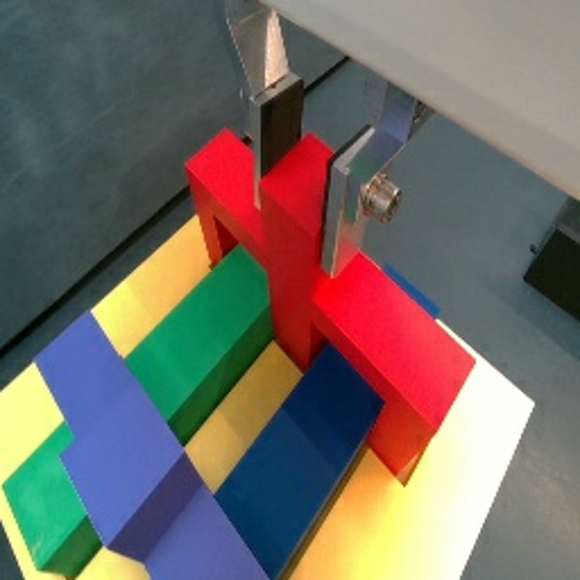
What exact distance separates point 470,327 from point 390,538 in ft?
0.538

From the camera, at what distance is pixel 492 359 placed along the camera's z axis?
271 millimetres

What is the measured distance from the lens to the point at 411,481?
0.184 meters

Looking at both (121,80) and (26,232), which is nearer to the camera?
(26,232)

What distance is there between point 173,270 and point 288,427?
12.4 centimetres

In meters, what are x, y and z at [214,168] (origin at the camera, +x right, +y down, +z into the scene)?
(-0.037, -0.049, 0.188)

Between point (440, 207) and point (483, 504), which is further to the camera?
point (440, 207)

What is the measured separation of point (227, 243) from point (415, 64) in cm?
16.9

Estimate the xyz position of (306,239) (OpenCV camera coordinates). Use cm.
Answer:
(0.9, -1.5, 13.1)

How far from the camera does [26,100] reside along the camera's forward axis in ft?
0.905

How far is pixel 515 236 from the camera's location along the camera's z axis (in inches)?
12.77

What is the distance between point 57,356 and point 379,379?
0.149m

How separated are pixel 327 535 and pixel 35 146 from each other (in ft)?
0.992

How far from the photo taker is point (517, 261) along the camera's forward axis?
312mm

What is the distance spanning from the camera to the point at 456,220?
1.095 ft

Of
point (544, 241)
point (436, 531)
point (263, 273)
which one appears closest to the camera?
point (436, 531)

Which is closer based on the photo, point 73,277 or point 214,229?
point 214,229

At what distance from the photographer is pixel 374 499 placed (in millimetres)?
180

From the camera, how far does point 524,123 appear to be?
0.056 metres

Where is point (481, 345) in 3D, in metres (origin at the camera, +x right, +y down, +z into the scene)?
(0.156, 0.031, 0.277)

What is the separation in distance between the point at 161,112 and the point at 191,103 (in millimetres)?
30

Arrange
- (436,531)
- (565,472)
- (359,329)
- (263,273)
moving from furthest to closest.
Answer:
(565,472) → (263,273) → (436,531) → (359,329)

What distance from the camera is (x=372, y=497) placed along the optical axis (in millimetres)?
181
